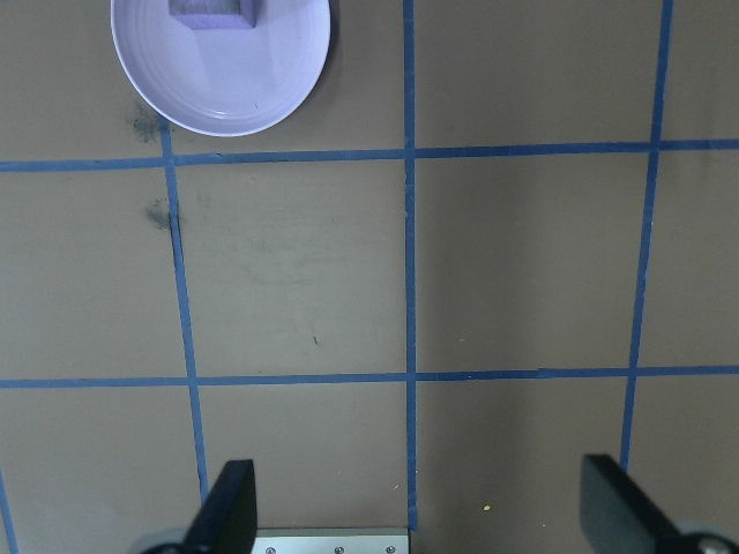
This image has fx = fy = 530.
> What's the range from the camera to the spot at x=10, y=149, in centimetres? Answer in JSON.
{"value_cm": 53.4}
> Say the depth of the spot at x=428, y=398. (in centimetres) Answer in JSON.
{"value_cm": 59.0}
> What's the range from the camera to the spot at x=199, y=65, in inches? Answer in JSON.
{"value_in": 20.0}
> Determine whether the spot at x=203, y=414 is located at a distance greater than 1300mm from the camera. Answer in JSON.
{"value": false}
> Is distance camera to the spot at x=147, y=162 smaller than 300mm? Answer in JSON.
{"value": false}
